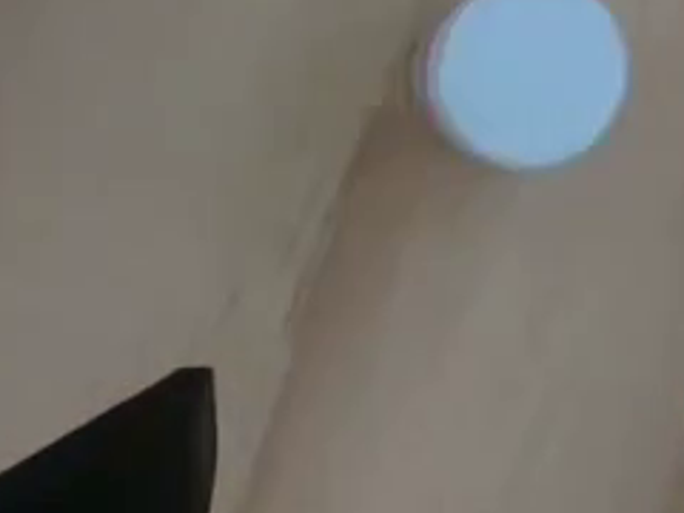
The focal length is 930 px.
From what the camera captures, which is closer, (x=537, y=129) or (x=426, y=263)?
(x=537, y=129)

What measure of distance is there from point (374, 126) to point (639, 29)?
0.259 feet

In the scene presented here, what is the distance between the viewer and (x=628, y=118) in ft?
0.846

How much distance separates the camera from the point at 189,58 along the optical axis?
0.252 metres

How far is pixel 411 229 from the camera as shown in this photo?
26.2 cm

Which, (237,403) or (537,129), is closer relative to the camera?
(537,129)

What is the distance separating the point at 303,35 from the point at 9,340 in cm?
11.8

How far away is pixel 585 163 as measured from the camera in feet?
0.852

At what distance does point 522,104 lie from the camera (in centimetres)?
18.0

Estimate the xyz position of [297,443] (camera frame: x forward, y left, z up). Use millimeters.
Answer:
(272, 13, -55)

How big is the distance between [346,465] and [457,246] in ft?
0.239

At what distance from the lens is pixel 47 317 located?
0.263 m

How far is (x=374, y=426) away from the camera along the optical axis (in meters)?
0.272

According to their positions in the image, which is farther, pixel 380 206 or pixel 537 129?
pixel 380 206

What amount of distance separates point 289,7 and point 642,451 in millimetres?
167

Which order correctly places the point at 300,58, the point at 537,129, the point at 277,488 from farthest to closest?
the point at 277,488 > the point at 300,58 > the point at 537,129

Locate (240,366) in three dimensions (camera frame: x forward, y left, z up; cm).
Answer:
(26.7, 2.9, -3.2)

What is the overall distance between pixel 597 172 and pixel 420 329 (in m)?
0.068

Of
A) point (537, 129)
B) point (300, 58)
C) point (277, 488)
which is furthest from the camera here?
point (277, 488)

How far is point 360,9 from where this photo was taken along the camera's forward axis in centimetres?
25.1

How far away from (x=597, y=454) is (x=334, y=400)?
8.1 centimetres

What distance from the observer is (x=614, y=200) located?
26.2 cm

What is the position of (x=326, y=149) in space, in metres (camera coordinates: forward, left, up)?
(0.257, 0.004, 0.030)
